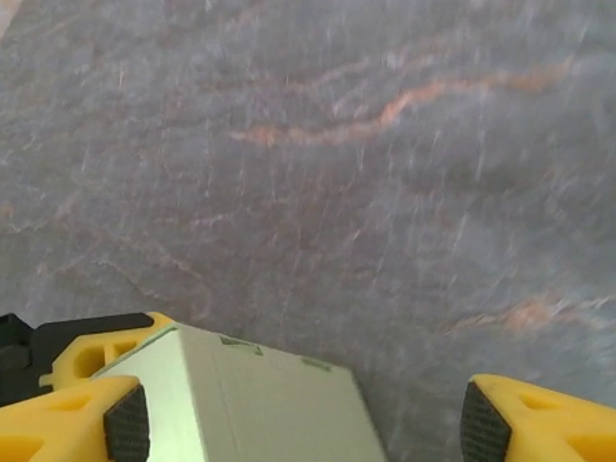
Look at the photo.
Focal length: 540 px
From the box at x=248, y=443 to the spot at x=542, y=204 it is 142 mm.
The box at x=248, y=443 sits 147 mm from the camera.
In this image, the depth of the spot at x=612, y=225 is roughly 196 mm.
Between the spot at x=495, y=453 and the spot at x=266, y=215, the object deeper in the scene is the spot at x=266, y=215.
The segment joining the spot at x=612, y=225 and the spot at x=531, y=94 has a length of 65 mm.
The camera sees the spot at x=542, y=204 at a depth of 210 mm.
